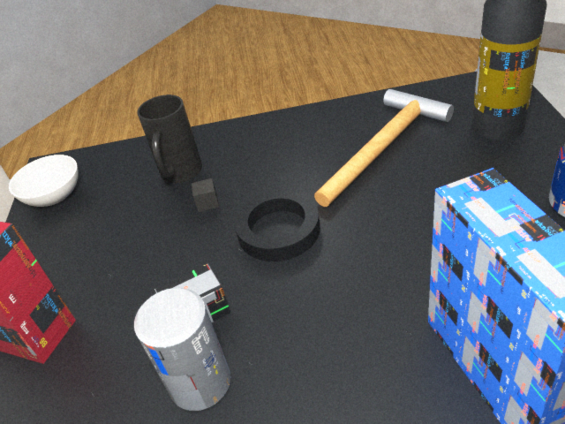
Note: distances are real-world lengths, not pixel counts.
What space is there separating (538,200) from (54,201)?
682mm

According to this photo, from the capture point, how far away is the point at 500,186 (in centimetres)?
46.0

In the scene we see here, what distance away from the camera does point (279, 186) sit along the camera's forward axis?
803mm

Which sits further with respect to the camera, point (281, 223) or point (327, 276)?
point (281, 223)

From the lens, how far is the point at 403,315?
0.61 m

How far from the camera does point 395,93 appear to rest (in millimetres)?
894

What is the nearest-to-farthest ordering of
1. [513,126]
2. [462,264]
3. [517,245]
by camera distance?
[517,245], [462,264], [513,126]

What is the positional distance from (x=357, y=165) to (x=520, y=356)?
0.40 meters

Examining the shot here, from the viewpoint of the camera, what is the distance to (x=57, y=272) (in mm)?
738

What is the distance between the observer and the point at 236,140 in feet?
2.97

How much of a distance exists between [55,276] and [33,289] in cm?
13.7

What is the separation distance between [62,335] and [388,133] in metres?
0.52

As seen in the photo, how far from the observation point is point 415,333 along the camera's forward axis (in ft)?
1.94

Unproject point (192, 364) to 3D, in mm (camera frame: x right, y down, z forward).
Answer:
(-82, 140, 506)

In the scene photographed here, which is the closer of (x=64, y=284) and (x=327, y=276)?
(x=327, y=276)

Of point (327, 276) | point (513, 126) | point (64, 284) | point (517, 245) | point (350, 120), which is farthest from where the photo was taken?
point (350, 120)

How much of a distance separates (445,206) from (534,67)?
1.299ft

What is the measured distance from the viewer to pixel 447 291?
0.52 m

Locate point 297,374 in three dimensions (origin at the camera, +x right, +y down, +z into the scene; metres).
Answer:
(0.015, 0.170, 0.574)

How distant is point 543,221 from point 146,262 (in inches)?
19.27

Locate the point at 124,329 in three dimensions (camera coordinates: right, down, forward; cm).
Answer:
(-18.7, 13.9, 65.1)

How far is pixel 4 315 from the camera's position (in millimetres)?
570

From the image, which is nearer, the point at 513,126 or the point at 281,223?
the point at 281,223
